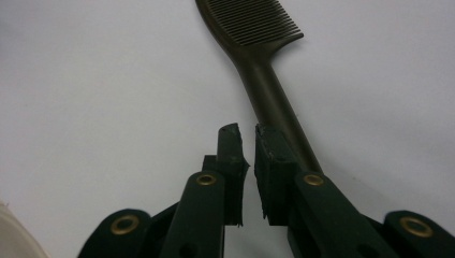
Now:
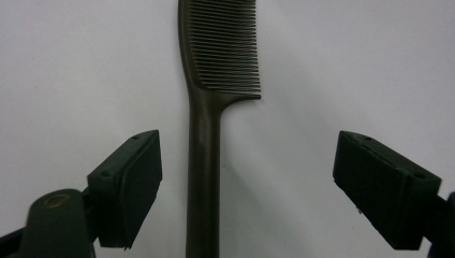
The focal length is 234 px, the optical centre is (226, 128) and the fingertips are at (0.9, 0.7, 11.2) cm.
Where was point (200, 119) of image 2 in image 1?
[254, 68]
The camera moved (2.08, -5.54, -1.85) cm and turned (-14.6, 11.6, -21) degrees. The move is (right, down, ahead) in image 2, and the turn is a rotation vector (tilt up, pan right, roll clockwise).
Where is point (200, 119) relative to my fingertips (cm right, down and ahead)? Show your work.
Same point in image 1: (254, 68)
Lens distortion: small
Without the rotation = (254, 68) rotated by (14.6, -11.6, 21) degrees = (241, 8)
Shift in y = 8 - 119 = -111 px
Pixels from centre = 8 - 128 = -120 px
Depth = (focal length * move down - pixels from centre * move ahead) / shift = (234 * (-5.54) - (-120) * (-1.85)) / (-111) = (-1296.36 - 222) / (-111) = -1518.36 / (-111) = 13.7 cm
Right of the camera = (x - centre x) * depth / focal length = (200 - 226) * 13.7 / 234 = -1.5 cm
Down from the camera = (y - centre y) * depth / focal length = (119 - 128) * 13.7 / 234 = -0.5 cm
Offset = (right, down, depth) - fingertips = (-1.5, -0.5, 13.7) - (0.9, 0.7, 11.2) = (-2.4, -1.2, 2.5) cm
Is that point where the fingertips would close? no
